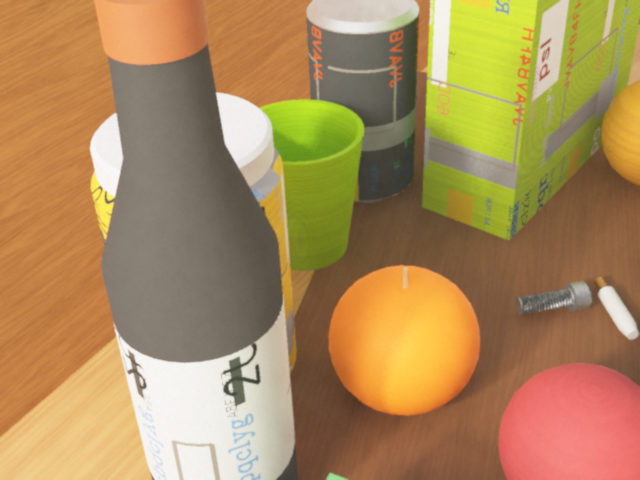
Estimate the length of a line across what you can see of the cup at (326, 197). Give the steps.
True span ≈ 9.3 cm
Edge pixels: (308, 100), (338, 258)
Span in the image = √((338 − 308)² + (258 − 100)²) = 161 px
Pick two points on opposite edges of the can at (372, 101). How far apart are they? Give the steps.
True span ≈ 5.5 cm
Edge pixels: (326, 101), (415, 101)
Span in the image = 415 − 326 = 89 px
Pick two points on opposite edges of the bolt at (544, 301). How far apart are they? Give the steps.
True span ≈ 4.0 cm
Edge pixels: (515, 306), (590, 294)
Span in the image = √((590 − 515)² + (306 − 294)²) = 76 px
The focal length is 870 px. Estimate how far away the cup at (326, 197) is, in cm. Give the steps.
Depth = focal length × true span / span in the image = 870 × 9.3 / 161 = 50.3 cm
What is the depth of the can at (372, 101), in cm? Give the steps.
Depth = focal length × true span / span in the image = 870 × 5.5 / 89 = 53.8 cm
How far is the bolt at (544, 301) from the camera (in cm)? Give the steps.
Depth = focal length × true span / span in the image = 870 × 4.0 / 76 = 45.8 cm
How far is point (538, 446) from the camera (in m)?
0.33
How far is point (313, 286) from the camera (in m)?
0.49
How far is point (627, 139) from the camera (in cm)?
52.6
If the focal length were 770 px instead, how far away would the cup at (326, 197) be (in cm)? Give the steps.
Depth = focal length × true span / span in the image = 770 × 9.3 / 161 = 44.5 cm
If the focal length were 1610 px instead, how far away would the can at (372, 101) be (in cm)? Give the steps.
Depth = focal length × true span / span in the image = 1610 × 5.5 / 89 = 99.5 cm
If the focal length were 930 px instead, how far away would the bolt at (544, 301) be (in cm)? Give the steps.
Depth = focal length × true span / span in the image = 930 × 4.0 / 76 = 48.9 cm
